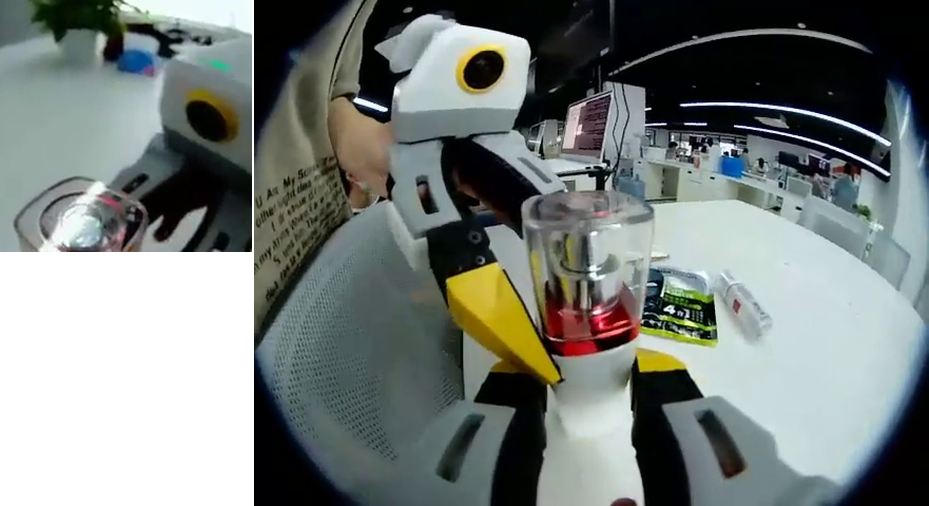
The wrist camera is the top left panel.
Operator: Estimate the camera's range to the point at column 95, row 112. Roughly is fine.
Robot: Looks like 22 inches.
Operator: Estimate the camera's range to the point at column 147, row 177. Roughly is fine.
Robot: Looks like 6 inches.
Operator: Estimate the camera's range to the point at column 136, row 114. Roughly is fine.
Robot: Looks like 22 inches.
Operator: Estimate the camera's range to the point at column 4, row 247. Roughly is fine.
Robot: Looks like 9 inches.
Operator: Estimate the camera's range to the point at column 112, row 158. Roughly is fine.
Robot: Looks like 16 inches.
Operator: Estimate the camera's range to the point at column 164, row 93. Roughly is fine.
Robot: Looks like 5 inches.
